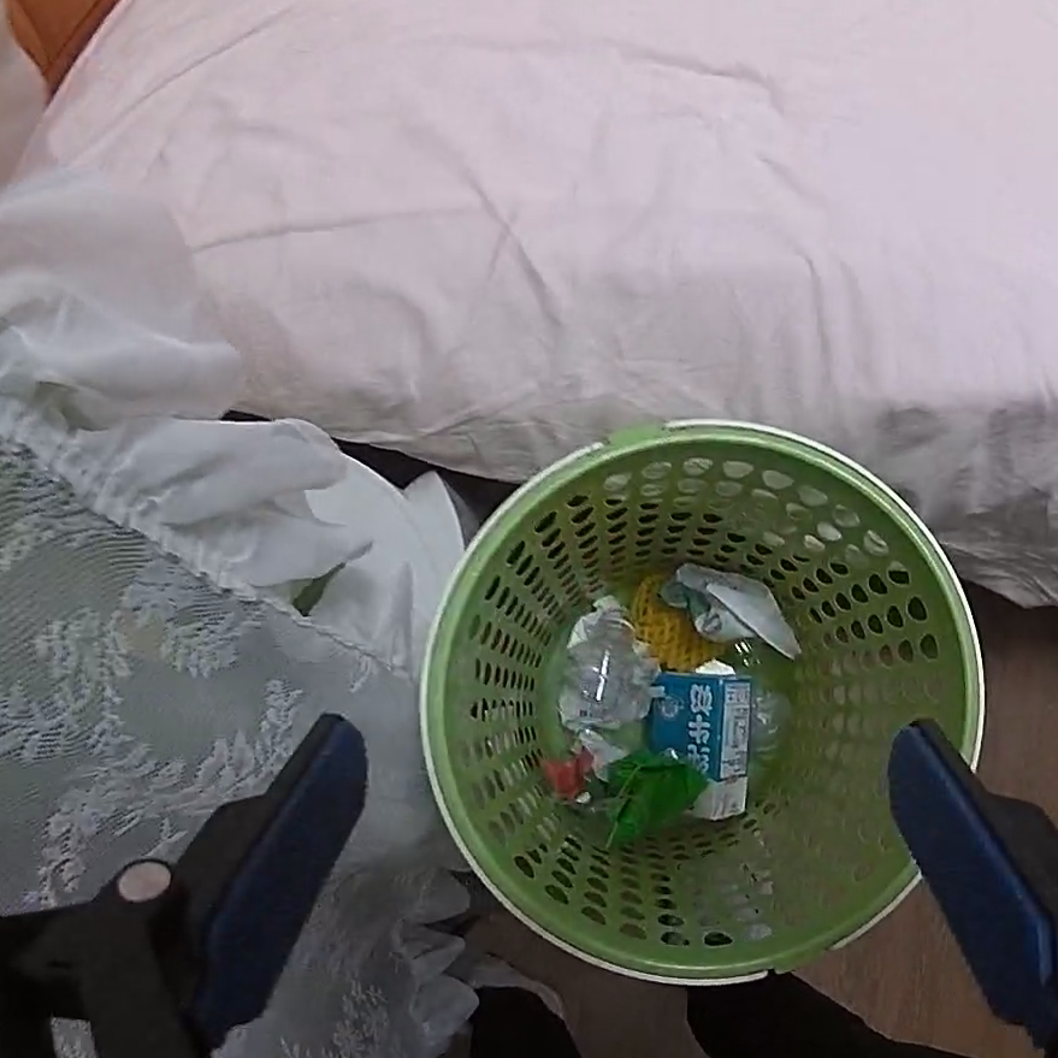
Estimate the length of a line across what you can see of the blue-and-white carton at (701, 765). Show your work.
Real span ≈ 10.9 cm
Endpoints: (701, 671), (701, 819)
Apparent span = 819 - 671 = 148 px
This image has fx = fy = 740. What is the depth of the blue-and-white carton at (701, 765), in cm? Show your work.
Distance from the camera = focal length · real span / apparent span = 740 · 10.9 / 148 = 54.5 cm
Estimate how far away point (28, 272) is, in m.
0.141
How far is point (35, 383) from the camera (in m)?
0.148
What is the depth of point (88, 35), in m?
0.454
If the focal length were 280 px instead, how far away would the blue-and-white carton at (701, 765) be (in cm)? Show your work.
Distance from the camera = focal length · real span / apparent span = 280 · 10.9 / 148 = 20.6 cm
